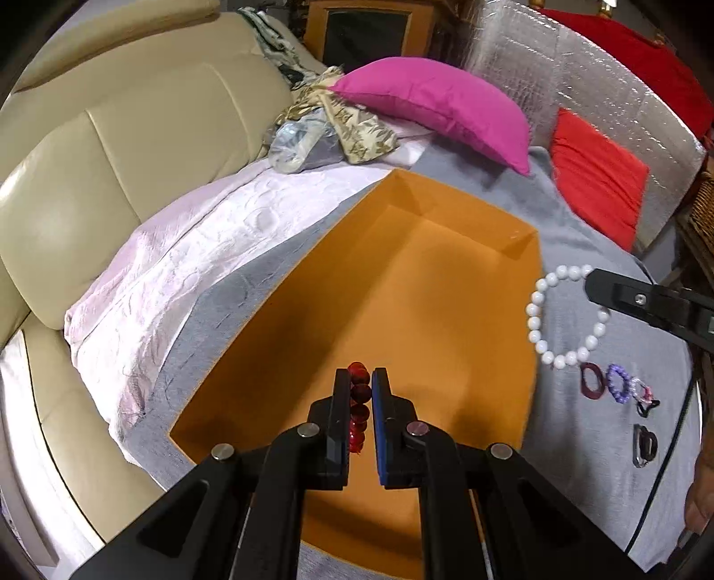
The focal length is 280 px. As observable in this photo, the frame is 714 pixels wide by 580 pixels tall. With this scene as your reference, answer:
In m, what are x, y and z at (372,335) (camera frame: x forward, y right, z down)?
(0.236, 0.014, 0.025)

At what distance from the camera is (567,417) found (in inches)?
7.84

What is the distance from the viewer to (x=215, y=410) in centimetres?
16.6

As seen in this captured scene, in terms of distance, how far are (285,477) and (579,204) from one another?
894mm

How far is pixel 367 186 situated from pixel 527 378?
1.170ft

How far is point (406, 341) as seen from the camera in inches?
9.25

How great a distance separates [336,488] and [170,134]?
467mm

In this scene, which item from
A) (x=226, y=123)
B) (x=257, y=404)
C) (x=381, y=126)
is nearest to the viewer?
(x=257, y=404)

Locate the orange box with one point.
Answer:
(528, 338)

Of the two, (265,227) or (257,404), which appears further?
(265,227)

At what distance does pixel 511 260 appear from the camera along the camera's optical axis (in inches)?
12.53

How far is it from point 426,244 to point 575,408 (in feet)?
0.857

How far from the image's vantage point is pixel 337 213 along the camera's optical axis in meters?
0.332

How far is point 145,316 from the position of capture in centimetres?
22.9

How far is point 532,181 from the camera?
43.6cm

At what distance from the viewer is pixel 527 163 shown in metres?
0.338

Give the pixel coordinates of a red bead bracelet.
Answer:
[359,403]

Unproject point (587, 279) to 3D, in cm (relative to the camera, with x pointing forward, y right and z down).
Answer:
(11.0, 12.6, -1.5)

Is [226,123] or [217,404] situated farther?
[226,123]
